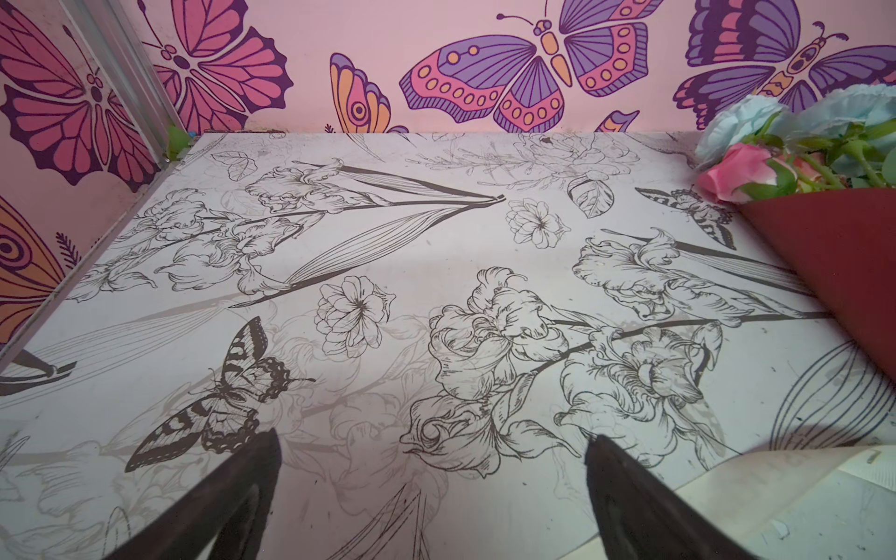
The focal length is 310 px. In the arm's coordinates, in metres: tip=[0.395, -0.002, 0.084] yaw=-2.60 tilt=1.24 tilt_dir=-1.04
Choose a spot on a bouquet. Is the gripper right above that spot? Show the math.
Bouquet: at (770, 152)
Going straight down, the gripper lands at: (424, 510)
Error right in the picture ≈ 0.306 m
Error up in the picture ≈ 0.235 m
Picture right, in the arm's axes = (cos(yaw), sin(yaw)) = (cos(-2.60), sin(-2.60)) = (-0.857, -0.516)
Picture up, in the arm's axes = (-sin(yaw), cos(yaw)) = (0.516, -0.857)
Move = error right × picture right + error up × picture up = 0.306 × (-0.857, -0.516) + 0.235 × (0.516, -0.857) = (-0.141, -0.359) m
Target = tip + move = (0.395, -0.002) + (-0.141, -0.359) = (0.254, -0.361) m
Length of the move = √((-0.141)² + (-0.359)²) = 0.386 m
Lined up (within 0.02 m)? 0.386 ≥ 0.02, so no
